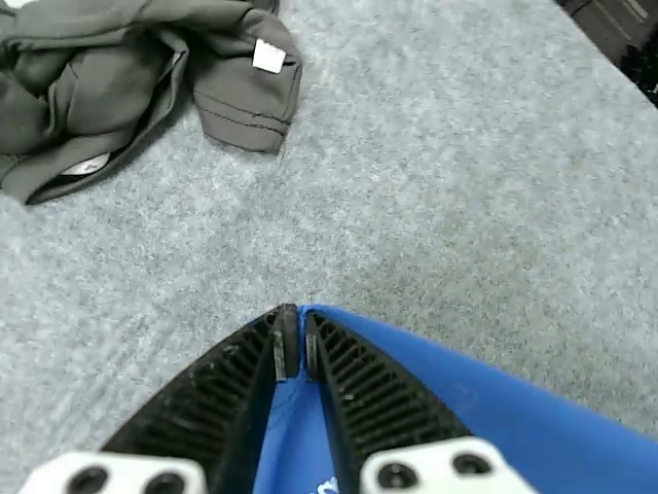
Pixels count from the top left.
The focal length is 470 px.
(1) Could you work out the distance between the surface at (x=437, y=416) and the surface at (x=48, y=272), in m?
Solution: I'd say 0.221 m.
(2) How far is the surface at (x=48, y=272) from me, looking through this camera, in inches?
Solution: It's about 9.4 in away.
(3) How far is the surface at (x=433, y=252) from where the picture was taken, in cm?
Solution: The surface at (x=433, y=252) sits about 27.7 cm away.
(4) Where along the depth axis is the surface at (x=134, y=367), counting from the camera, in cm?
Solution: I'd estimate 24.5 cm.
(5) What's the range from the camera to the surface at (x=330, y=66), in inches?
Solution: Maybe 10.6 in.
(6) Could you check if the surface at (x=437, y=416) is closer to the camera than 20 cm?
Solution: yes
